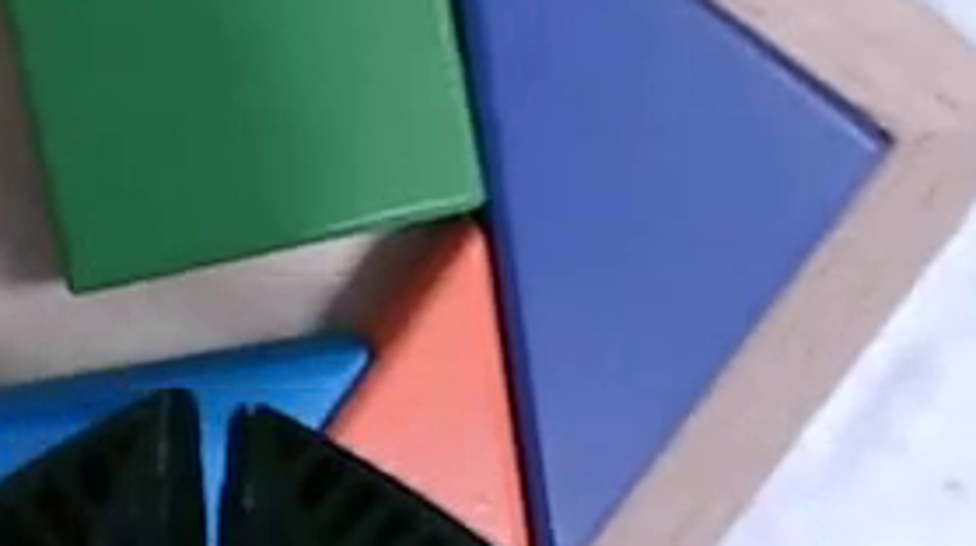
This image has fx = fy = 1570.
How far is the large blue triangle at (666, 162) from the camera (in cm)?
13.1
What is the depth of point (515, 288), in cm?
12.9
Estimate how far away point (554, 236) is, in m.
0.129
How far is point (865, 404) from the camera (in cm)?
14.3
